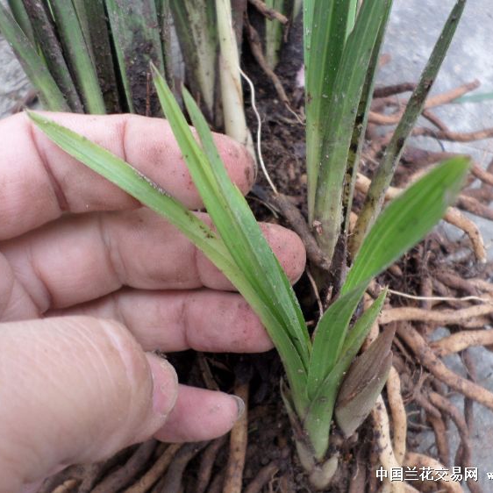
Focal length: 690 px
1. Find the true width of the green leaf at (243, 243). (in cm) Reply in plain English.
1.0cm wide.
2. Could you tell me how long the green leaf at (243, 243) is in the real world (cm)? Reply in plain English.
Roughly 10.1cm.
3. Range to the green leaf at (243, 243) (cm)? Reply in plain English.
Estimated at 18.7cm.
